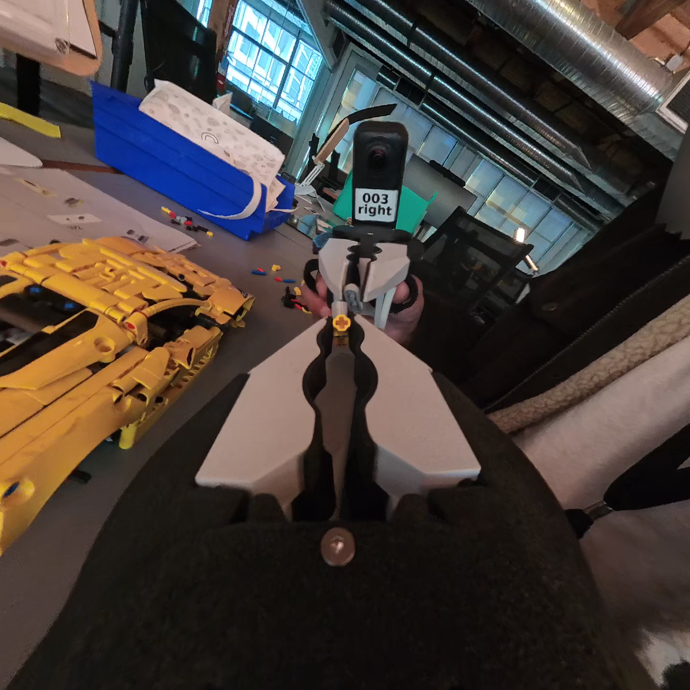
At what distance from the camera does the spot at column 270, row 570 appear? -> Roughly 0.047 m.
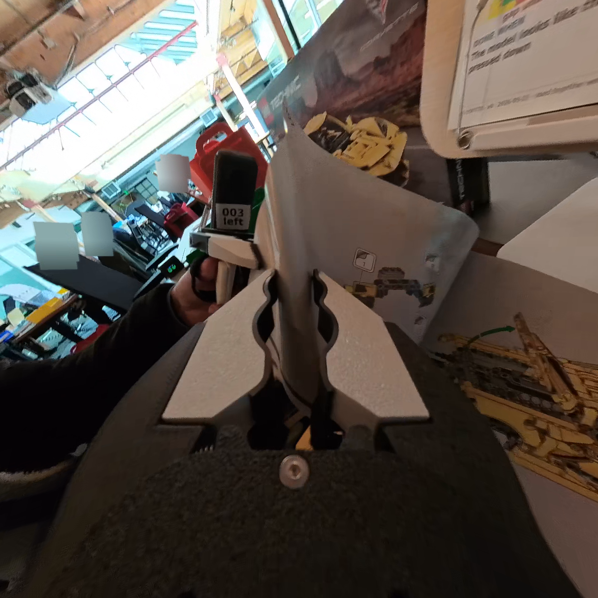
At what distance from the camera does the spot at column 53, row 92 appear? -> Roughly 3.336 m.
